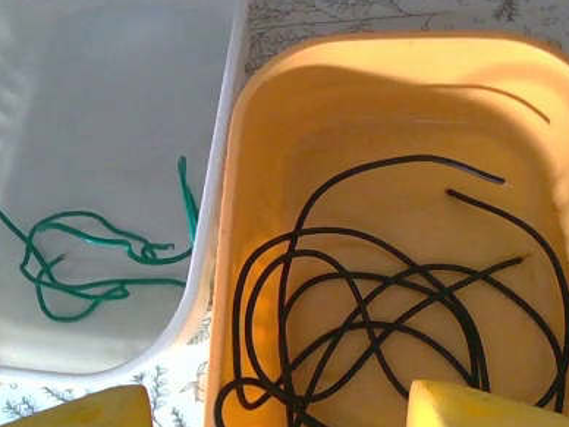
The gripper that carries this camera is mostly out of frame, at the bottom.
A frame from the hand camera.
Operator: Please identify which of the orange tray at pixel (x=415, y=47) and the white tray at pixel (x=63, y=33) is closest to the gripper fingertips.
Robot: orange tray
